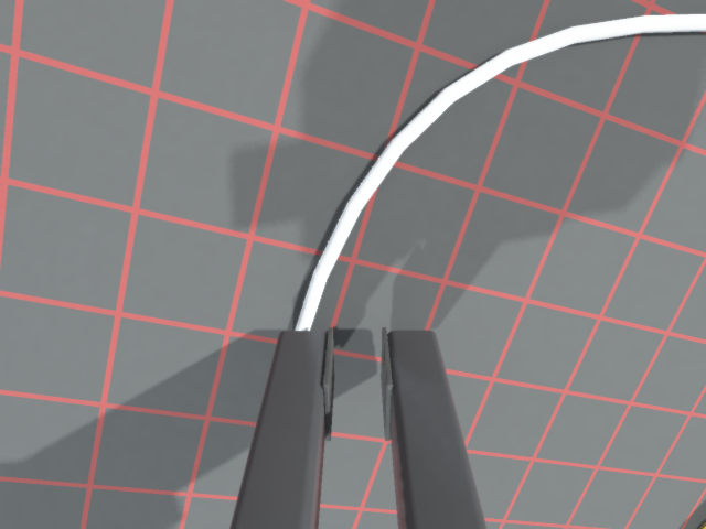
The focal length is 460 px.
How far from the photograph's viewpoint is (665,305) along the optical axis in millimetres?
157

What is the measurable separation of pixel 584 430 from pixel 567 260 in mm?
69

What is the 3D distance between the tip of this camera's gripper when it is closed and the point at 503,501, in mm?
96

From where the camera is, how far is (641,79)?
0.129m

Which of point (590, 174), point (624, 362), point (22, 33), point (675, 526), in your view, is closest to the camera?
point (22, 33)

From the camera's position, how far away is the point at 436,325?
0.469 feet

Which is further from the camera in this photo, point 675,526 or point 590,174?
point 675,526

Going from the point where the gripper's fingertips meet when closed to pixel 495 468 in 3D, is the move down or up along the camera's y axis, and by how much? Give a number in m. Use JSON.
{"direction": "down", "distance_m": 0.050}

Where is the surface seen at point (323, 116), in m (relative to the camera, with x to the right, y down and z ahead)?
(-0.007, -0.038, 0.117)

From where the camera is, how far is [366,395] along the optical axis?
0.147 m

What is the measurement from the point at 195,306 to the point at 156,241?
21mm

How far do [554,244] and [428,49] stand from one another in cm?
6.9

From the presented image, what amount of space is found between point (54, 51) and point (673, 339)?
204mm

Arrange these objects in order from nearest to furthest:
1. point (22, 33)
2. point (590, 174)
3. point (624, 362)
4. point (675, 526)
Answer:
1. point (22, 33)
2. point (590, 174)
3. point (624, 362)
4. point (675, 526)

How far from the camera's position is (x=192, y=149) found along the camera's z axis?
11.4 centimetres

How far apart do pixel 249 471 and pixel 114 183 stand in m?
0.076

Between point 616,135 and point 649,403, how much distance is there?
0.102 m

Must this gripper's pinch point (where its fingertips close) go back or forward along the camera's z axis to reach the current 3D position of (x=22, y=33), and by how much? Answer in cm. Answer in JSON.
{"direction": "back", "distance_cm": 2.8}

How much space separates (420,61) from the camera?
0.384ft

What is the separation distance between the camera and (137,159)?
0.113 meters

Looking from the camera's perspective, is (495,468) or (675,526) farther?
(675,526)

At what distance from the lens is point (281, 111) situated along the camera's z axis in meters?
0.115

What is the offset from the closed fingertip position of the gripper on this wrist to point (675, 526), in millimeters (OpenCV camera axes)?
(137, 87, 68)

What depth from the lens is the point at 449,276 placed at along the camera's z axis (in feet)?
0.454

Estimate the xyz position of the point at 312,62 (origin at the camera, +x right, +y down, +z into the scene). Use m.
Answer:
(-0.010, -0.050, 0.113)

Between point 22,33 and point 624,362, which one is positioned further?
point 624,362

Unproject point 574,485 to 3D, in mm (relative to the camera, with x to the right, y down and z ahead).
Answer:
(85, 85, 177)
